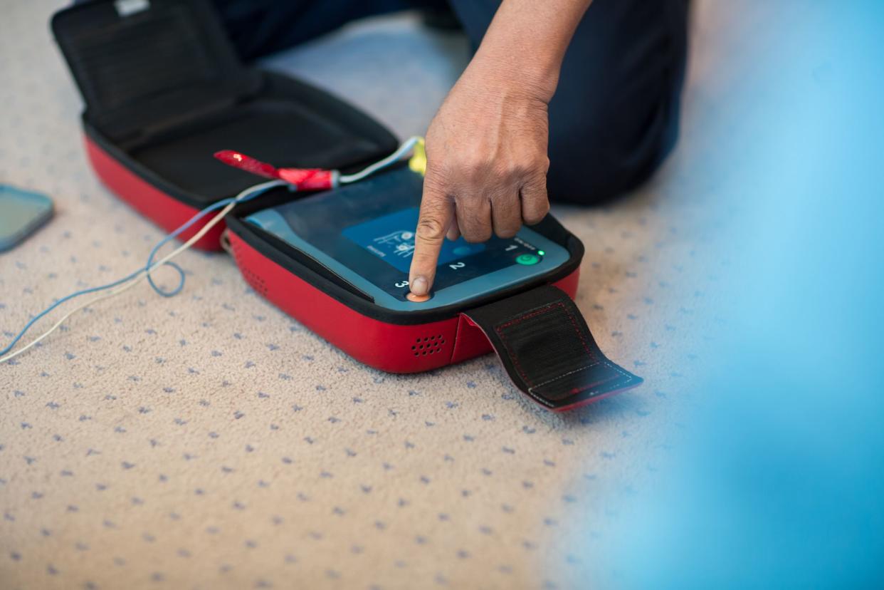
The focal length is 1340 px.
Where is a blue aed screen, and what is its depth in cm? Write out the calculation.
Position in the image: (388, 240)
Opposite edges: (253, 213), (566, 259)
Apparent size = √((566 − 253)² + (259 − 213)²) = 316 px
True size ≈ 20.5 cm
Distance from the camera = focal length × true size ÷ apparent size = 1340 × 20.5 ÷ 316 = 86.9 cm
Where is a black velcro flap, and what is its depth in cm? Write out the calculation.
Position in the image: (551, 348)
Opposite edges: (489, 304), (609, 395)
Apparent size = √((609 − 489)² + (395 − 304)²) = 151 px
True size ≈ 9.0 cm
Distance from the camera = focal length × true size ÷ apparent size = 1340 × 9.0 ÷ 151 = 79.9 cm
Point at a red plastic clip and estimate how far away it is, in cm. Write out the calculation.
Position in the image: (280, 173)
Opposite edges: (215, 156), (334, 184)
Apparent size = √((334 − 215)² + (184 − 156)²) = 122 px
True size ≈ 8.4 cm
Distance from the camera = focal length × true size ÷ apparent size = 1340 × 8.4 ÷ 122 = 92.3 cm
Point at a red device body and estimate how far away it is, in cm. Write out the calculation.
Position in the image: (361, 326)
Opposite edges: (247, 281), (488, 350)
Apparent size = √((488 − 247)² + (350 − 281)²) = 251 px
True size ≈ 15.3 cm
Distance from the camera = focal length × true size ÷ apparent size = 1340 × 15.3 ÷ 251 = 81.7 cm
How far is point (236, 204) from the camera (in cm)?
90.6
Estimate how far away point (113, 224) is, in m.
0.993
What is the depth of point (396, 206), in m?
0.915
